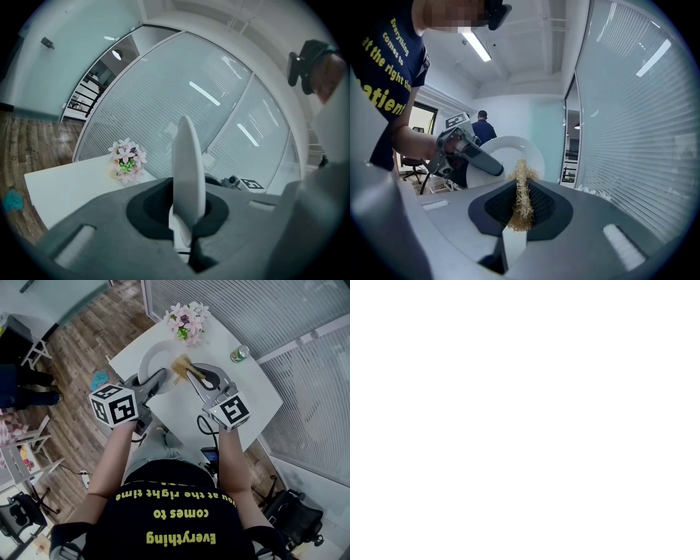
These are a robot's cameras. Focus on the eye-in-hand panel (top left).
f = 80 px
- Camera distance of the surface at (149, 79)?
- 65.1 cm
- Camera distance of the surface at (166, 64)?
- 65.1 cm
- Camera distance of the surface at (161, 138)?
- 64.7 cm
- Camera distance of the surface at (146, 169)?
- 63.6 cm
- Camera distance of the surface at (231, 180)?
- 17.1 cm
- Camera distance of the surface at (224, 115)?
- 64.4 cm
